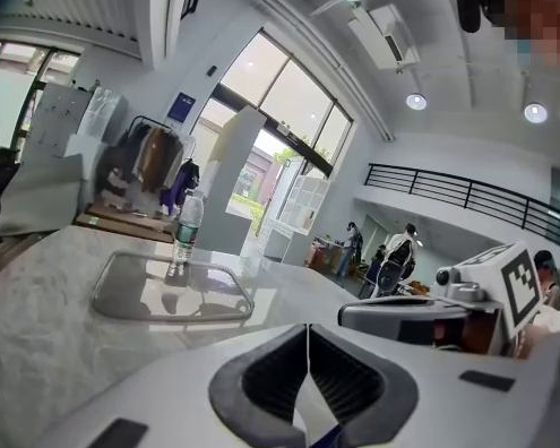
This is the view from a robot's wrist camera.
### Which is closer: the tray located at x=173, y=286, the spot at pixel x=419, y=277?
The tray located at x=173, y=286

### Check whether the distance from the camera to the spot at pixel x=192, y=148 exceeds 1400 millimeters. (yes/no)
Yes

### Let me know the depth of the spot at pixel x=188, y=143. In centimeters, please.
240.1 centimeters

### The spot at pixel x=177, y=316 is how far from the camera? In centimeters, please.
29.3 centimeters

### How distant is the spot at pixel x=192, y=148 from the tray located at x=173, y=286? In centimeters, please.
275.5 centimeters

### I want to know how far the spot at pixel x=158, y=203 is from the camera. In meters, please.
2.435 meters

